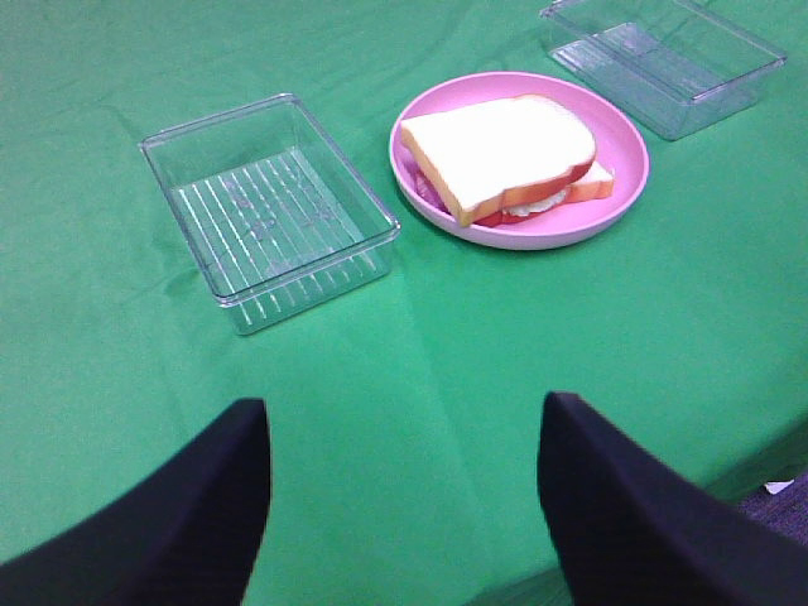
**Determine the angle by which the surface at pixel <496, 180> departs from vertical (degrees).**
88

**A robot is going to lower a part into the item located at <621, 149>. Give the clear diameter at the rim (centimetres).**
19.1

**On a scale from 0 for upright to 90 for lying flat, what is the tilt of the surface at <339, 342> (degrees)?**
90

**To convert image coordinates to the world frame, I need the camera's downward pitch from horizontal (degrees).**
52

